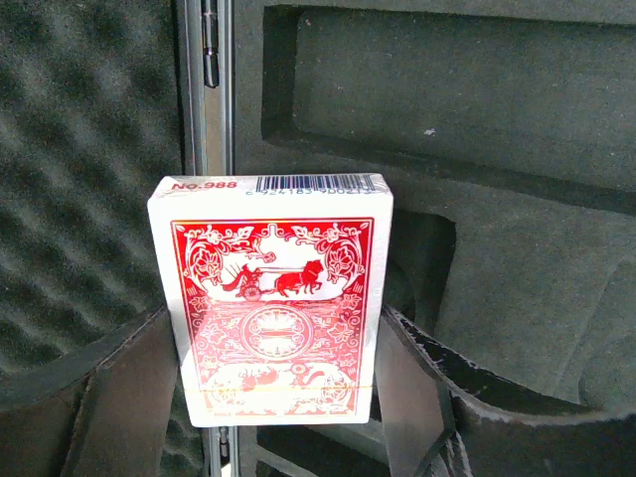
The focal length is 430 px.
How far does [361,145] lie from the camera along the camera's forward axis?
14.4 centimetres

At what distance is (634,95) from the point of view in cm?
11.4

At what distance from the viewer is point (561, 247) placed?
11.6 cm

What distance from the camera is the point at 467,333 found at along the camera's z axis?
13.7 centimetres

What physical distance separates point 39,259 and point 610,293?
0.187 m

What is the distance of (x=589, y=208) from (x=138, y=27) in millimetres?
139

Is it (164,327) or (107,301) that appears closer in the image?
(164,327)

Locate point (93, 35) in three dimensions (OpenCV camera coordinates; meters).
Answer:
(-0.069, -0.062, 0.128)

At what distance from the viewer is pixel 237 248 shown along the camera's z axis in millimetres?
114

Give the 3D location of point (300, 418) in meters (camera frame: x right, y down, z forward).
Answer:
(-0.006, 0.064, 0.150)

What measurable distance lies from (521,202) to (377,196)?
0.039 m

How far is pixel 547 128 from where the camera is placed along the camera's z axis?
125 mm

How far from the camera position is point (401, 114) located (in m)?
0.140

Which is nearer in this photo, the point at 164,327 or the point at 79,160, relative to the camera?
the point at 164,327

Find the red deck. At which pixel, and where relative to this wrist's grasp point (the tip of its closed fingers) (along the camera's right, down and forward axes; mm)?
(272, 307), offset (0, -5, -23)

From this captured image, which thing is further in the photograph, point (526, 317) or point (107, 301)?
point (107, 301)

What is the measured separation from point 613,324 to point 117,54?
0.545 ft

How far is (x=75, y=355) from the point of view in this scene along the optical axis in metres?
0.093
